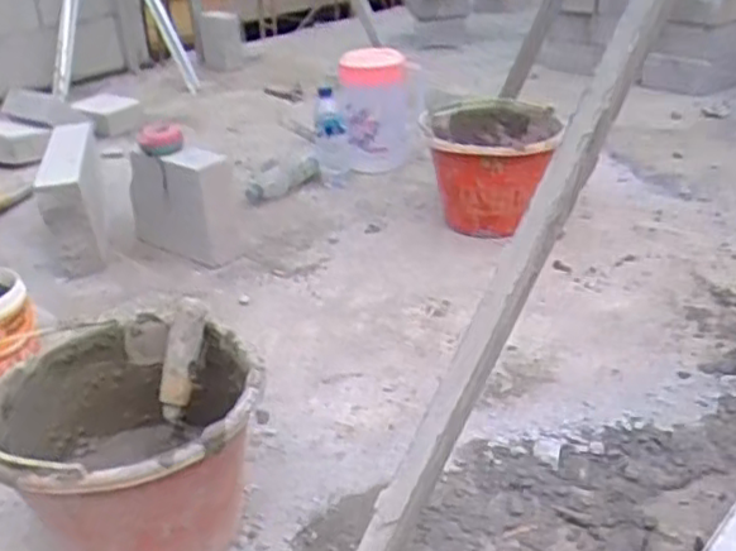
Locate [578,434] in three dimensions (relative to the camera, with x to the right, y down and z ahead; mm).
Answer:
(268, 202, 994)

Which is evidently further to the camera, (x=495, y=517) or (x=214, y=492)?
(x=495, y=517)

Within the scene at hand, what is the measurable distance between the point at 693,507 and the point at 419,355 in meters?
0.443

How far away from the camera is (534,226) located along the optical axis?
19.82 inches

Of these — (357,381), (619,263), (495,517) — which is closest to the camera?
(495,517)

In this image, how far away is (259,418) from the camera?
106.3 cm

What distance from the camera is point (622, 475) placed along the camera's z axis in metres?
0.917

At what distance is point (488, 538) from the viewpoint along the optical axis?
84.9 centimetres

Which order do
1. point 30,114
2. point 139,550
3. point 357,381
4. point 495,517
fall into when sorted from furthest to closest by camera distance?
point 30,114 → point 357,381 → point 495,517 → point 139,550

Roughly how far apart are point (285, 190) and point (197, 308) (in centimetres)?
96.7

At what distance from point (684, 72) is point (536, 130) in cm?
104.4

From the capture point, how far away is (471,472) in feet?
3.098

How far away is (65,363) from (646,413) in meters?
0.727

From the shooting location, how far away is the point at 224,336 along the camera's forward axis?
87.1 cm

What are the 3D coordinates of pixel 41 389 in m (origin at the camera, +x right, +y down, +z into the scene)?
(-0.368, 0.129, 0.880)

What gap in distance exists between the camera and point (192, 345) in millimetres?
866

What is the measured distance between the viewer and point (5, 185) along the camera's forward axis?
1939 mm

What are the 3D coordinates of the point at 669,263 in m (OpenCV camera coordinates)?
(0.542, -0.022, 1.404)

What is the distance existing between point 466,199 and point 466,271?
0.157 metres

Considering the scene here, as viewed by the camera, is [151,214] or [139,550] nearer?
[139,550]

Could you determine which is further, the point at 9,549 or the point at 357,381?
the point at 357,381

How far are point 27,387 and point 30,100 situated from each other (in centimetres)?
161.3

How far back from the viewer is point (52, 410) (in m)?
0.891
